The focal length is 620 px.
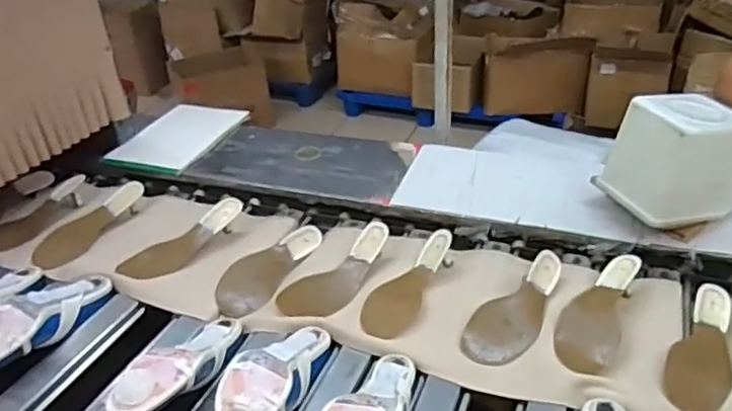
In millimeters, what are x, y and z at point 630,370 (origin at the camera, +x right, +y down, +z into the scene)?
(341, 212, 801)

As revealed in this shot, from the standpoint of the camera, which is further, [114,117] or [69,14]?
[114,117]

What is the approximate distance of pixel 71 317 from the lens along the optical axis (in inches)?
37.71

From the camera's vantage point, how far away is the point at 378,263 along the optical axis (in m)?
1.037

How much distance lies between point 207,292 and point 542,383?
0.531 m

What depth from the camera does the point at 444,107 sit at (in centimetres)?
133.7

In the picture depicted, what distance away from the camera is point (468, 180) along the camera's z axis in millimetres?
1206

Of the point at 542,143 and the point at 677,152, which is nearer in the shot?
the point at 677,152

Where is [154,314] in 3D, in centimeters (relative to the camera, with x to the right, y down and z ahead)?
(-33.9, 17.5, 99.5)

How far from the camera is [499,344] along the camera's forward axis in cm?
86.8

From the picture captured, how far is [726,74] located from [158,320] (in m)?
1.155

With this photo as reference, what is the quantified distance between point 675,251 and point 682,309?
11.6cm

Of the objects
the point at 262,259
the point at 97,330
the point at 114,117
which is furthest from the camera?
the point at 114,117

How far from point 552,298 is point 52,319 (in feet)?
2.446

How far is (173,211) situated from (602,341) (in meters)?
0.846

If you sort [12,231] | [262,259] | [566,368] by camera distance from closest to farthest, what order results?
[566,368] → [262,259] → [12,231]

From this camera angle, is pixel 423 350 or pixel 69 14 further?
pixel 69 14

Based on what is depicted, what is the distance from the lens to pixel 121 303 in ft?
3.311

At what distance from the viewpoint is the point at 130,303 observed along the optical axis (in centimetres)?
101.2

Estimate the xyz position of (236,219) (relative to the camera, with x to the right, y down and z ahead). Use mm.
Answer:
(-249, 26, 1198)

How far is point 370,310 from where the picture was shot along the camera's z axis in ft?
3.103

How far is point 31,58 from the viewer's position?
1186 mm

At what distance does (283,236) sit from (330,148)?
11.96 inches
